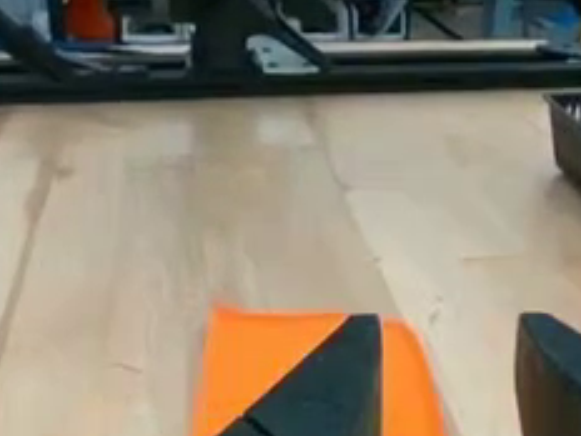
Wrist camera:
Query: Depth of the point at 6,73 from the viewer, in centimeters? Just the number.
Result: 70.6
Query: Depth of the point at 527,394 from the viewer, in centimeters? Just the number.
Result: 9.7
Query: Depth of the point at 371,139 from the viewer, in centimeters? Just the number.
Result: 62.8
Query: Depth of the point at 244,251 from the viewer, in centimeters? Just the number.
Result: 46.3
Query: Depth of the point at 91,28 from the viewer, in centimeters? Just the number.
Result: 265.1
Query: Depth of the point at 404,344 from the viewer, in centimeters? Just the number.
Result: 37.4
